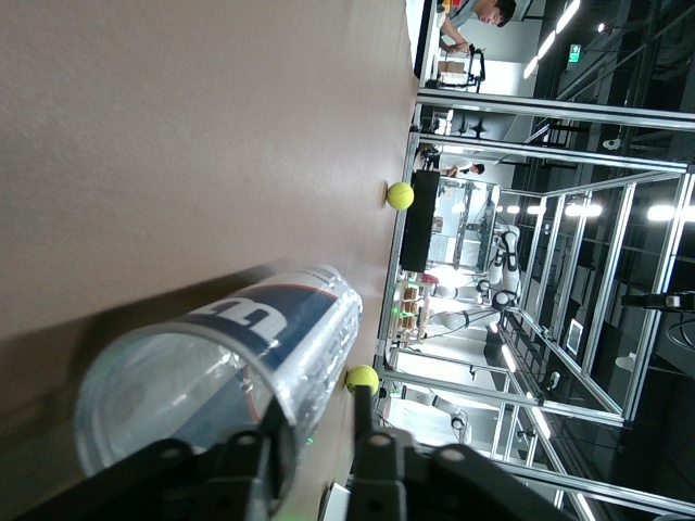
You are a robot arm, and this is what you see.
Input: For the log: distance between the spot at pixel (402, 186) and the spot at pixel (201, 466)?
[1] 68.6 inches [2] 37.5 inches
Output: 2
Input: does the spot at pixel (402, 186) sit further than 62 inches away from the lens
[1] No [2] Yes
Output: 1
Input: What's the 3D distance the spot at pixel (330, 389) to the spot at pixel (219, 392)?
[1] 2.2 inches [2] 5.6 inches [3] 3.5 inches
Output: 1
Input: Depth-wise, the spot at pixel (330, 389) or the spot at pixel (22, 241): which comes first?
[1] the spot at pixel (330, 389) [2] the spot at pixel (22, 241)
Output: 2
Input: Check if the spot at pixel (285, 236) is closer to camera than the spot at pixel (219, 392).
[1] Yes [2] No
Output: 2
